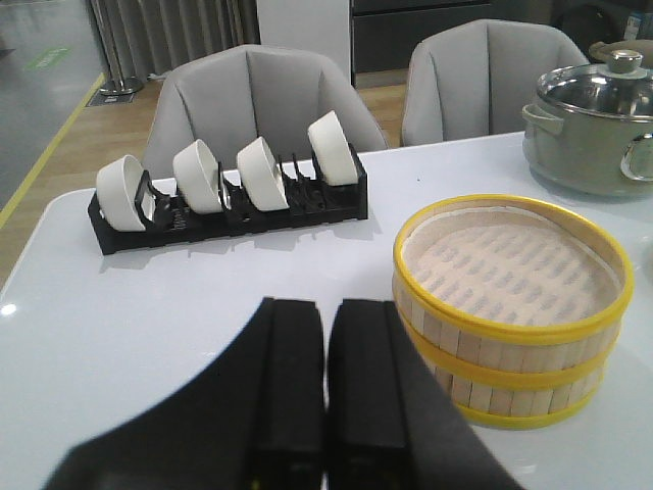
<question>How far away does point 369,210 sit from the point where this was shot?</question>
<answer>Somewhere near 0.809m.</answer>
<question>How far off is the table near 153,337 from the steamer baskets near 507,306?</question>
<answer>0.403m or so.</answer>
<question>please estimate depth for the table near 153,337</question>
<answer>The table near 153,337 sits about 0.601m away.</answer>
